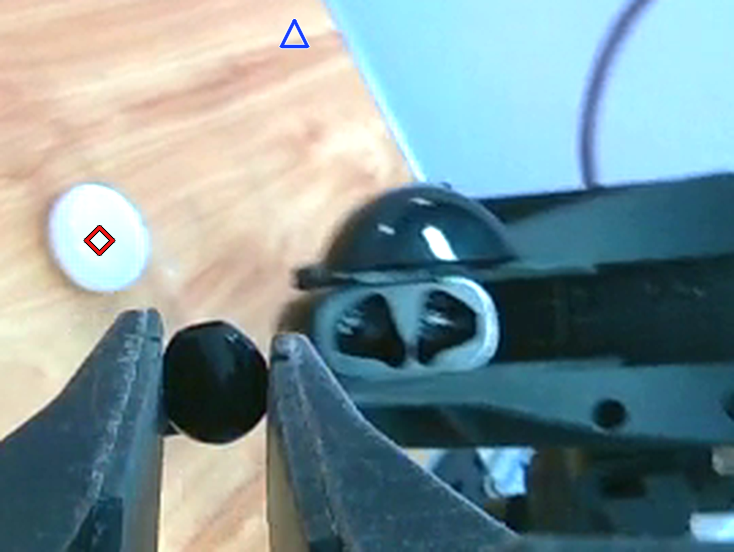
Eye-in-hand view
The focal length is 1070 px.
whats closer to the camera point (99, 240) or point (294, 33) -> point (99, 240)
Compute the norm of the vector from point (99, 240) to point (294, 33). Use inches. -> around 11.6 in
